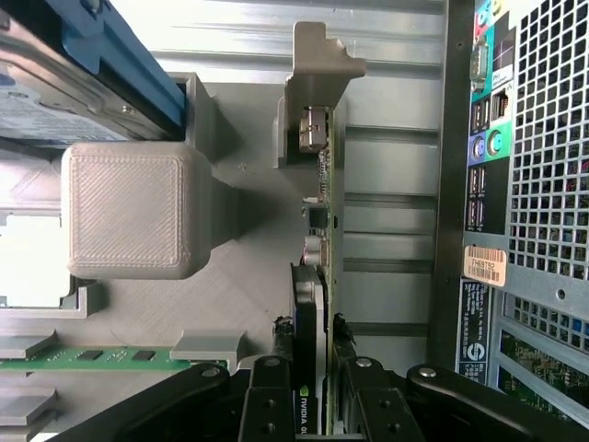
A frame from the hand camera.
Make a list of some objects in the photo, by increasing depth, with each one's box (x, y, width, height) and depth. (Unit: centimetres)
- blue and black hard drive: [0, 0, 185, 148]; 9.4 cm
- green circuit board: [501, 332, 88, 75]; 14.5 cm
- green circuit board: [0, 346, 195, 26]; 19.6 cm

